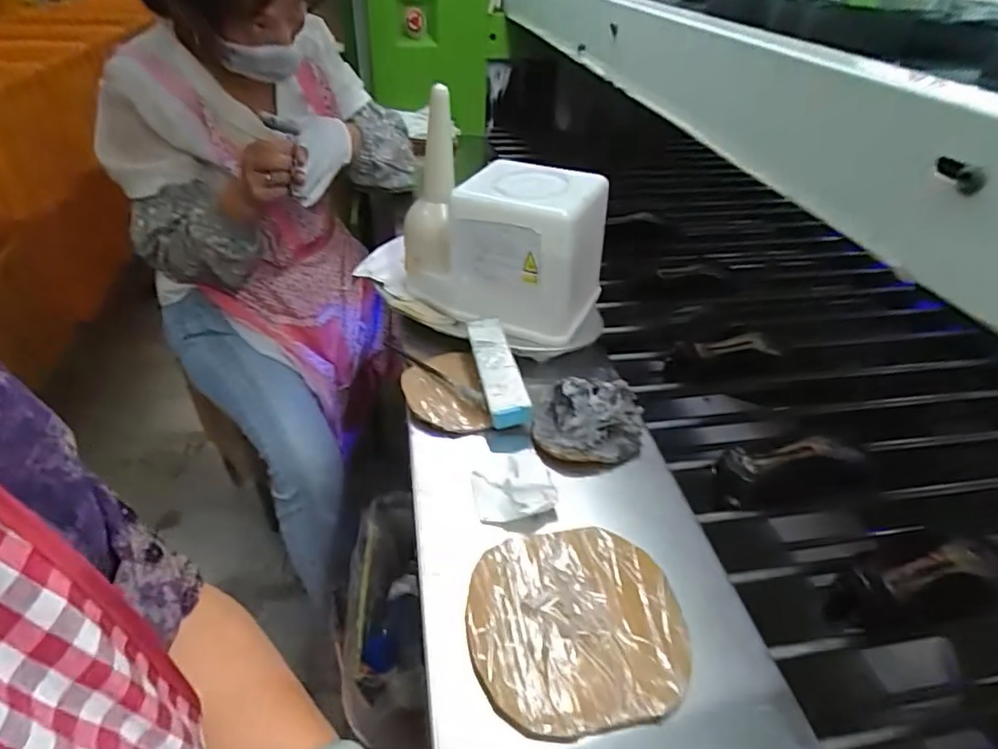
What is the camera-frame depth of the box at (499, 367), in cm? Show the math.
Edges: (484, 319), (515, 427)
Physical span parallel to the image plane ≈ 11.8 cm
Span in the image = √((515 − 484)² + (427 − 319)²) = 112 px
Focal length ≈ 560 px
Depth = focal length × physical span ÷ span in the image = 560 × 11.8 ÷ 112 = 59.0 cm
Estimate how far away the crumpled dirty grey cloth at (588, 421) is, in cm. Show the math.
Edges: (532, 421), (643, 421)
Physical span parallel to the image plane ≈ 11.0 cm
Span in the image = 643 − 532 = 111 px
Depth = focal length × physical span ÷ span in the image = 560 × 11.0 ÷ 111 = 55.5 cm
